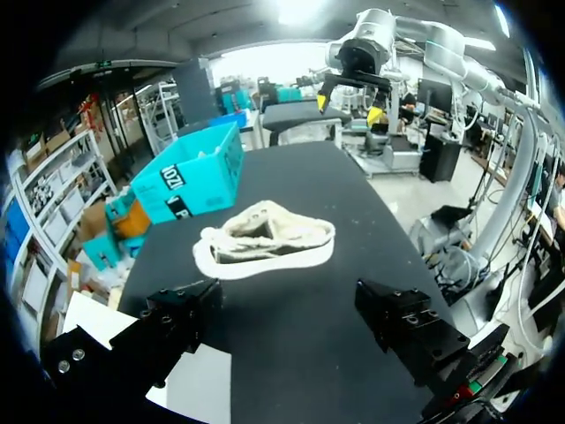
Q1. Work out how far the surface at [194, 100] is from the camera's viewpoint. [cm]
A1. 136.4 cm.

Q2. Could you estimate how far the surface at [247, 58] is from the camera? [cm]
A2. 359.5 cm.

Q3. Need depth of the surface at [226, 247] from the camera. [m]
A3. 0.295 m.

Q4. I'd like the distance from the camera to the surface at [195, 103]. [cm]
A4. 138.9 cm.

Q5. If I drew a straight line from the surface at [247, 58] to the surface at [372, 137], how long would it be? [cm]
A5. 418.2 cm.

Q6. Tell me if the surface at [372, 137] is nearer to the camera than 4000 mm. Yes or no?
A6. Yes.

